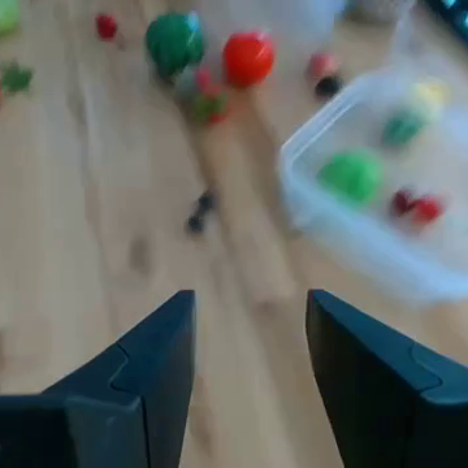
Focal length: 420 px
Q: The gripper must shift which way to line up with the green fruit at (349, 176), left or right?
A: Right
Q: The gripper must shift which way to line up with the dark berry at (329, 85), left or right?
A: Right
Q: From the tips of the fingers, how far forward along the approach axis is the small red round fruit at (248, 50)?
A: 36.7 cm
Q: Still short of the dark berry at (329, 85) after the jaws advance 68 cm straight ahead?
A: No
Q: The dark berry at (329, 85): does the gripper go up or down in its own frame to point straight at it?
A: Up
